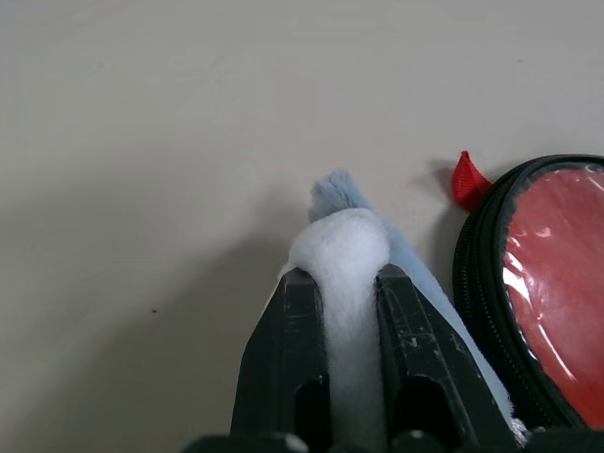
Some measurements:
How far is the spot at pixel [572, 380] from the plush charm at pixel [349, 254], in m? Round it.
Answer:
approximately 0.11 m
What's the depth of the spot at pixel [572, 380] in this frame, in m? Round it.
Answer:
approximately 0.13 m
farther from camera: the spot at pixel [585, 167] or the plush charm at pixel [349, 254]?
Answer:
the spot at pixel [585, 167]
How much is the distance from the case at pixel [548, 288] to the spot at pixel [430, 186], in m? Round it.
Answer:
approximately 0.06 m
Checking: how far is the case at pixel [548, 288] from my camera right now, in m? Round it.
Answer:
approximately 0.15 m
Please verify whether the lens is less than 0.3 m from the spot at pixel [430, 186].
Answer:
yes
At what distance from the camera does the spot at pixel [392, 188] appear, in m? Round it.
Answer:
approximately 0.18 m
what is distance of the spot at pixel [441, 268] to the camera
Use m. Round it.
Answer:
approximately 0.16 m
